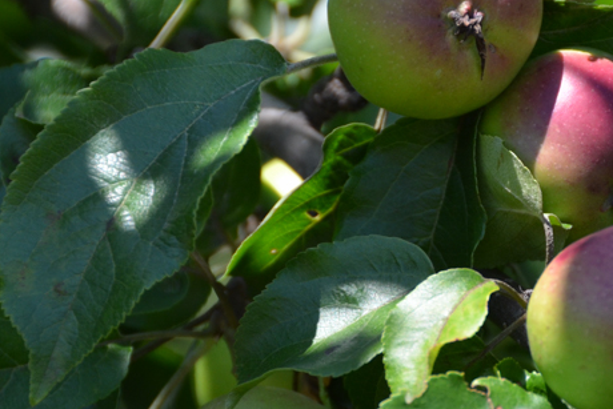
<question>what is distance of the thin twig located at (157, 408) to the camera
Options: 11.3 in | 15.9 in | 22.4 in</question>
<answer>15.9 in</answer>
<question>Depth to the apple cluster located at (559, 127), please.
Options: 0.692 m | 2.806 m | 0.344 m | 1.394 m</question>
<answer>0.344 m</answer>
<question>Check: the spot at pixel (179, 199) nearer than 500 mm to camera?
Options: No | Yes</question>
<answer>Yes</answer>
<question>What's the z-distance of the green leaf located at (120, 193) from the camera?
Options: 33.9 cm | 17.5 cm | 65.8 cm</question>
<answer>33.9 cm</answer>
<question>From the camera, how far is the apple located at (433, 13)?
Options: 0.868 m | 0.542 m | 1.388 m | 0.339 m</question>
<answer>0.339 m</answer>
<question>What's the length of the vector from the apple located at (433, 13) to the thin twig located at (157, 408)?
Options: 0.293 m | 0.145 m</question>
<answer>0.145 m</answer>
